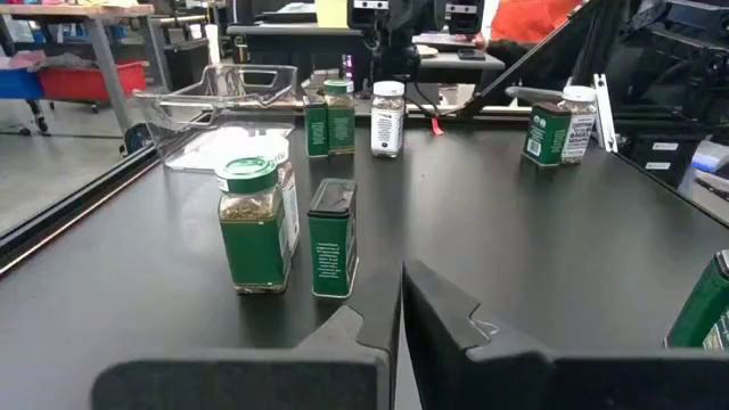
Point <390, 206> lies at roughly 44cm from the camera.
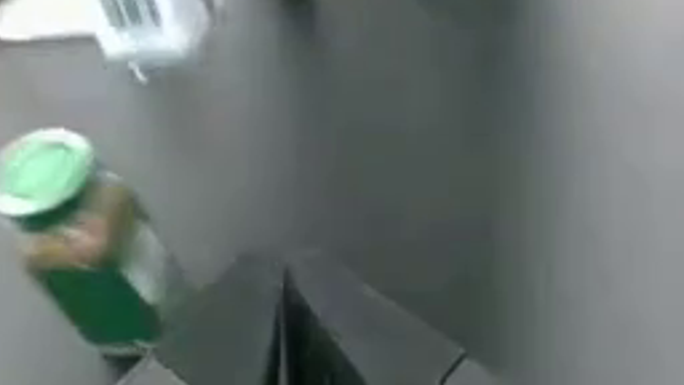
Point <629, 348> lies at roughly 35cm from the camera.
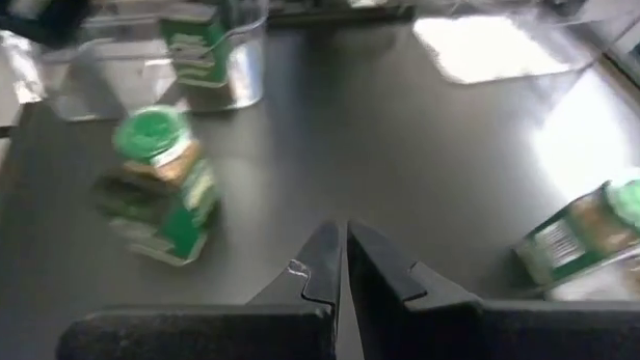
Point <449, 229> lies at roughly 32cm from the camera.
